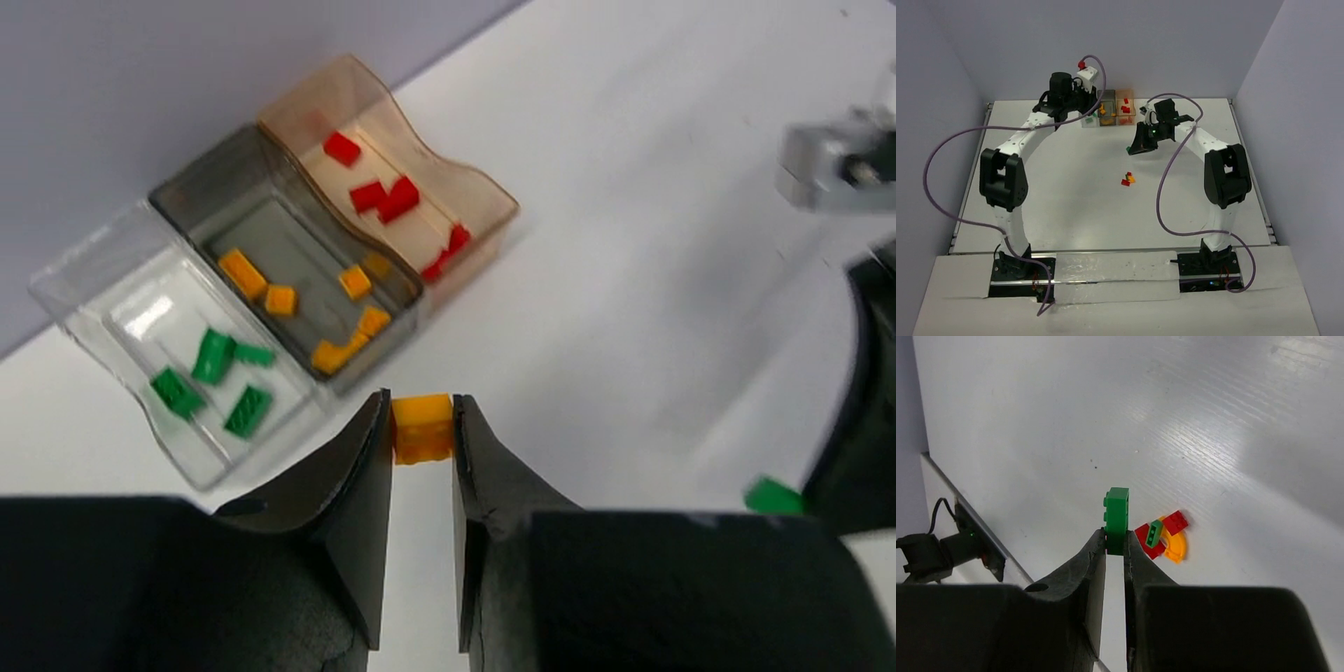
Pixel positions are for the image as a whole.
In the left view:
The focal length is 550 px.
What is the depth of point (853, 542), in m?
0.350
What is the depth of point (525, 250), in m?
0.398
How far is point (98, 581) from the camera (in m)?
0.031
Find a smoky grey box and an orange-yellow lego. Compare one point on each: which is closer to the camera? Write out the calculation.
Smoky grey box: pixel (212, 175), depth ~ 34.7 cm
Orange-yellow lego: pixel (422, 427), depth ~ 11.4 cm
Depths: 11.4 < 34.7
Answer: orange-yellow lego
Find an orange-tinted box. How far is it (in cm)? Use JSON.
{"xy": [476, 189], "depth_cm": 35.4}
